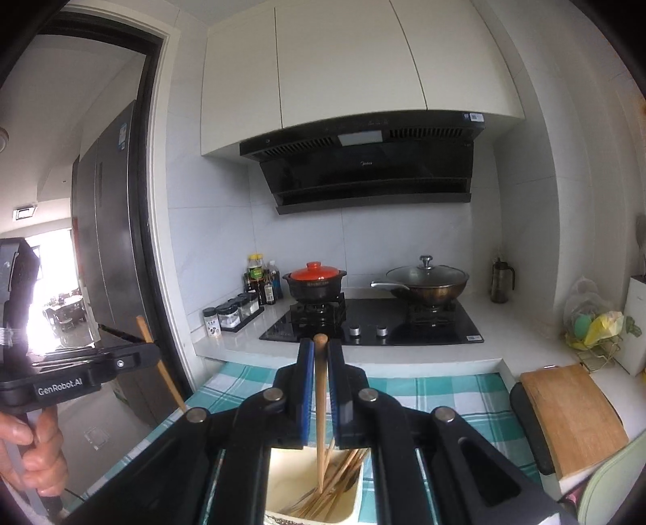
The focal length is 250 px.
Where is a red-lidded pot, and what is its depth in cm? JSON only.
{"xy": [313, 285], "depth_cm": 89.5}
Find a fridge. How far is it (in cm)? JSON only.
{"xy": [111, 204], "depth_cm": 76.5}
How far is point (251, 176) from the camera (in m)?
1.22
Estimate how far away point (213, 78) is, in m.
0.75
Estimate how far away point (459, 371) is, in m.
0.57
